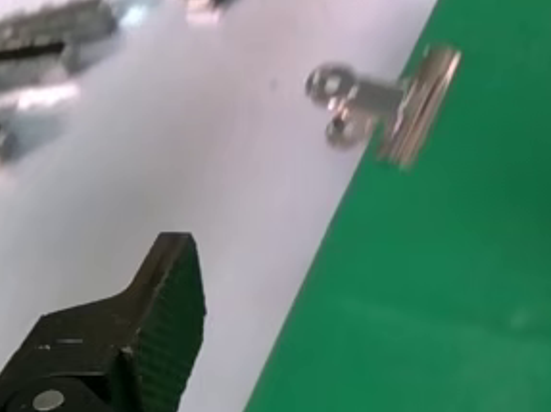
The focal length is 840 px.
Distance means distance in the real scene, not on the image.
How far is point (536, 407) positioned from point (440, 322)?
46 mm

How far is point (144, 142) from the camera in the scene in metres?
0.55

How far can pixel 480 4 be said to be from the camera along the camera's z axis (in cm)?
39.9

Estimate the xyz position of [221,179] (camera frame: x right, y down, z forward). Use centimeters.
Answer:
(-3.0, -1.6, 51.1)

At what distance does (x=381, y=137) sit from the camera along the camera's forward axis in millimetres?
350

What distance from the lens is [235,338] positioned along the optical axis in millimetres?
440

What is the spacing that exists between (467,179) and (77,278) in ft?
0.85

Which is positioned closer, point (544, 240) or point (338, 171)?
point (544, 240)

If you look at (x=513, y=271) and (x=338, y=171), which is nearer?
(x=513, y=271)

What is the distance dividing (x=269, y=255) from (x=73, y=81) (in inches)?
9.29

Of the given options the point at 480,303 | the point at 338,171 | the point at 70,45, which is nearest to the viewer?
the point at 480,303

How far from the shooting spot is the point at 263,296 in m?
0.45

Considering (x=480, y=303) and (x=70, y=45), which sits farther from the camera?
(x=70, y=45)

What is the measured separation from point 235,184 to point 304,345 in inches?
8.34

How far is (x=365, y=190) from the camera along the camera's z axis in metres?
0.34

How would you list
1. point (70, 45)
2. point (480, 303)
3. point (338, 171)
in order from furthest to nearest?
point (70, 45) > point (338, 171) > point (480, 303)

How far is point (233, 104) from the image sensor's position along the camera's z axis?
0.55 meters

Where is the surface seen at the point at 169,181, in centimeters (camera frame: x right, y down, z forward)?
(-6.2, -1.5, 52.5)

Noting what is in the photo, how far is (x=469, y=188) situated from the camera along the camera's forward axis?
32.8 cm

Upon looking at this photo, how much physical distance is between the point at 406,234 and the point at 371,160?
0.150ft

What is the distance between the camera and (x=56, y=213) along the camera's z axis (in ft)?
1.78

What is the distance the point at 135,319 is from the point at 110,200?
409 mm

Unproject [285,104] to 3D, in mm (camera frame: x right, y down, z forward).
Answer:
(8, -64, 535)
